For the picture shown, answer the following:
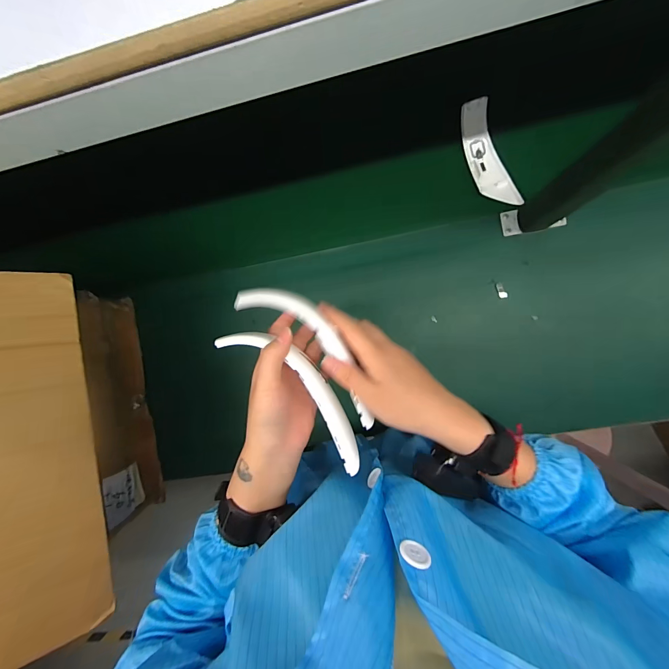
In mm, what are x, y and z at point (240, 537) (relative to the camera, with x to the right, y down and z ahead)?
(-88, 191, 313)

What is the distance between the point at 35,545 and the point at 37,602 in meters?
0.053

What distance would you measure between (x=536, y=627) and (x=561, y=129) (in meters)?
0.586

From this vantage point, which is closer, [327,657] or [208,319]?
[327,657]

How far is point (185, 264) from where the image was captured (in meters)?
0.678

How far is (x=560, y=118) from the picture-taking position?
0.476 meters

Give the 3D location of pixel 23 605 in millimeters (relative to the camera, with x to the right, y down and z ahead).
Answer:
(-309, 269, 330)

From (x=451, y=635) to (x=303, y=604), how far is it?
0.302 feet

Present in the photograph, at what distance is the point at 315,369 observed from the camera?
1.058 feet

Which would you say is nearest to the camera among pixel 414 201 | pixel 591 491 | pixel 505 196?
pixel 591 491

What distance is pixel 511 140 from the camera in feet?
1.781

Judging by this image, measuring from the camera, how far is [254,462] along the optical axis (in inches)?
12.00

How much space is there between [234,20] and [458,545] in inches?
13.57

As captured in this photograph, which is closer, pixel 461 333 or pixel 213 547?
pixel 213 547

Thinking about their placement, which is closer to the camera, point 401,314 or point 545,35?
point 545,35

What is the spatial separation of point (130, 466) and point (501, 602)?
63.1 centimetres

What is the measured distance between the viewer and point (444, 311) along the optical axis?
0.638 m

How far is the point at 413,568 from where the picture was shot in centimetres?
20.0

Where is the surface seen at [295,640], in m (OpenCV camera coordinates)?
(-0.022, 0.178, 0.192)

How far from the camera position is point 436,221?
2.041 ft

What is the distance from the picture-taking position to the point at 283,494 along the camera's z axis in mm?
331

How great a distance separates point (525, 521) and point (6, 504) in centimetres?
50.9

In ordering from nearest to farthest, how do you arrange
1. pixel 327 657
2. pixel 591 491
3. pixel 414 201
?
1. pixel 327 657
2. pixel 591 491
3. pixel 414 201
